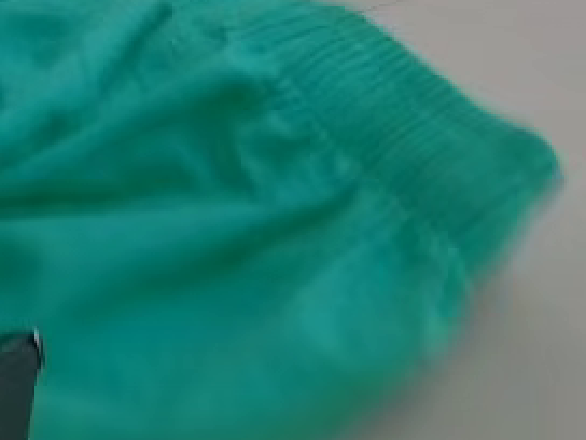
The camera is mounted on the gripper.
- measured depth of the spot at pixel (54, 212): 16.3 cm.
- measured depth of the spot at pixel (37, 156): 16.2 cm.
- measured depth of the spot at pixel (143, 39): 18.0 cm.
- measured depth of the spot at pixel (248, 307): 16.3 cm.
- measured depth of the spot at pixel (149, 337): 16.2 cm.
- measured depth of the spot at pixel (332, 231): 17.0 cm.
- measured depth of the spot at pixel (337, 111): 18.3 cm.
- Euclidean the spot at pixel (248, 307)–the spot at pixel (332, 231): 2.3 cm.
